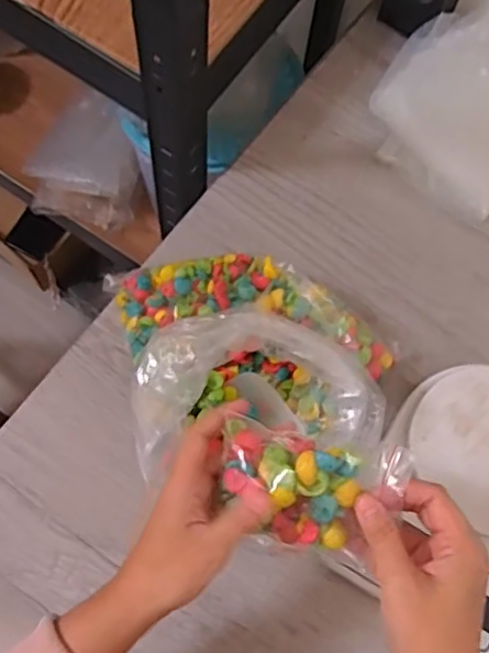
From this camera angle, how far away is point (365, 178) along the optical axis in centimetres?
63.2

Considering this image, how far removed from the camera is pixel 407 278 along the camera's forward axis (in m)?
0.594

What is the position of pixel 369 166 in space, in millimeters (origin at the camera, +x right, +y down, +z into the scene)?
(117, -146, 636)

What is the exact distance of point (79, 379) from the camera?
1.749 feet

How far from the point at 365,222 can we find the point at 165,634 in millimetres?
403

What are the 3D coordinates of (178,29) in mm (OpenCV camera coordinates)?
(-48, -205, 487)

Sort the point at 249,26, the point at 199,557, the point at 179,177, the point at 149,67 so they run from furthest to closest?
the point at 179,177 → the point at 249,26 → the point at 149,67 → the point at 199,557

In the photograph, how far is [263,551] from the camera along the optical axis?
478mm

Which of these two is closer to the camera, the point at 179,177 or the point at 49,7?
the point at 49,7

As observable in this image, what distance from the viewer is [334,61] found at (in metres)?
0.681

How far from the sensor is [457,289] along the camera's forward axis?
59.3cm

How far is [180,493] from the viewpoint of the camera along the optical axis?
1.151 ft

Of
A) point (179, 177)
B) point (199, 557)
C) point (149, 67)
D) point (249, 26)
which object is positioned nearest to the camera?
point (199, 557)

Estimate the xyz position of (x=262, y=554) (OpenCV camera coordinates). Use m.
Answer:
(0.014, 0.179, 0.477)

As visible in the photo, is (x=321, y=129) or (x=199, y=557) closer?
(x=199, y=557)

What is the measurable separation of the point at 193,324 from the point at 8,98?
705 millimetres

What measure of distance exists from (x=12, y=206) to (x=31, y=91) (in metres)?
0.285

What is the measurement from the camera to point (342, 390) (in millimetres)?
472

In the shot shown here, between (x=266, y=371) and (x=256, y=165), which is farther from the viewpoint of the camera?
(x=256, y=165)

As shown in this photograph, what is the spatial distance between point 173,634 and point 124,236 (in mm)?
574

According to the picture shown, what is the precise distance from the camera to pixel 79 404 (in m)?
0.527

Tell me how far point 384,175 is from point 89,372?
331 millimetres

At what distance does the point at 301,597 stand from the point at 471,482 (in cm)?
15.9
